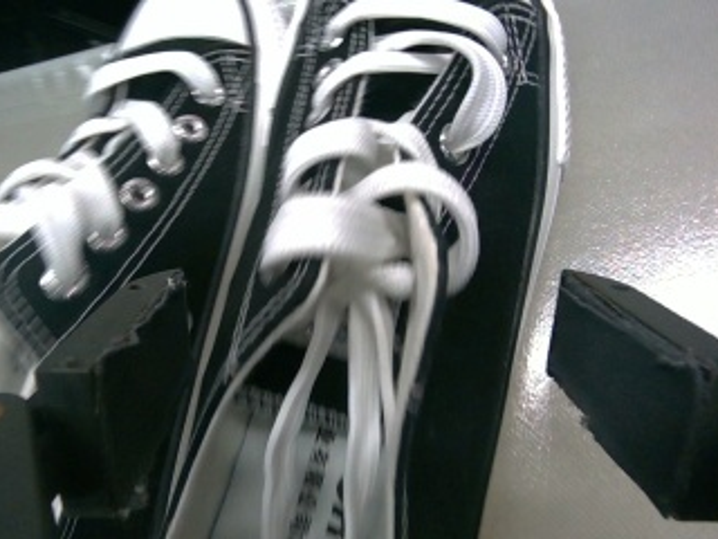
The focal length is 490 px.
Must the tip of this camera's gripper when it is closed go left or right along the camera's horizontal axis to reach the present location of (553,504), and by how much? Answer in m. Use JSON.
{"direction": "right", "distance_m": 0.050}

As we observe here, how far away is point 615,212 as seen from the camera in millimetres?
153

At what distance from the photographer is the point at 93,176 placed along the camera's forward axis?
124mm

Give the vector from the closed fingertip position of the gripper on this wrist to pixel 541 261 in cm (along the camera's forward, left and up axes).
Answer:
(4.2, -5.5, 0.9)

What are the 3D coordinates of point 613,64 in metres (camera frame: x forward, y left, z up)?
(0.165, -0.083, 0.068)

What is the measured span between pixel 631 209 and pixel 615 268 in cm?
1.9

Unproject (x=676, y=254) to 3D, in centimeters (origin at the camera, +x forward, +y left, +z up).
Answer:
(14.6, -9.1, 0.4)

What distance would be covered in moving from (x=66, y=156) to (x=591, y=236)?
0.166 metres

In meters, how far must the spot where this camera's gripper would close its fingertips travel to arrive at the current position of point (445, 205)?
0.030

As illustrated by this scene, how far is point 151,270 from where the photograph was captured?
12.6 centimetres

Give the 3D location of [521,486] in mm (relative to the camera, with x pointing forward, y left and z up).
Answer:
(136, -44, -59)

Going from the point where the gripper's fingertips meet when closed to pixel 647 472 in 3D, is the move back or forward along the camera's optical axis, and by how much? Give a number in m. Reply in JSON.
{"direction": "back", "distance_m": 0.038}

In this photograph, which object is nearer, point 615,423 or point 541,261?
point 615,423

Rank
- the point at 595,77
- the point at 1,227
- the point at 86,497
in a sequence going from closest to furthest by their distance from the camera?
the point at 86,497
the point at 1,227
the point at 595,77

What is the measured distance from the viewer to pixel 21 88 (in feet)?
0.836

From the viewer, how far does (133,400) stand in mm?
70

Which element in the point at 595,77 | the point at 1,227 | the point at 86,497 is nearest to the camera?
the point at 86,497

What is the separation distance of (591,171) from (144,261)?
13.7cm

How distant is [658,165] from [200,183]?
0.137 metres

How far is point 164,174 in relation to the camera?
137 mm

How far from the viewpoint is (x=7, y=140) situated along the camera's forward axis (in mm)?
247

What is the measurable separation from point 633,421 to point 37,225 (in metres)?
0.128

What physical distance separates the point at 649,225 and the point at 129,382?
0.481ft

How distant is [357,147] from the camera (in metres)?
0.122

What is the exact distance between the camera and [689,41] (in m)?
0.160

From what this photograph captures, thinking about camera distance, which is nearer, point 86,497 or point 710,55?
point 86,497
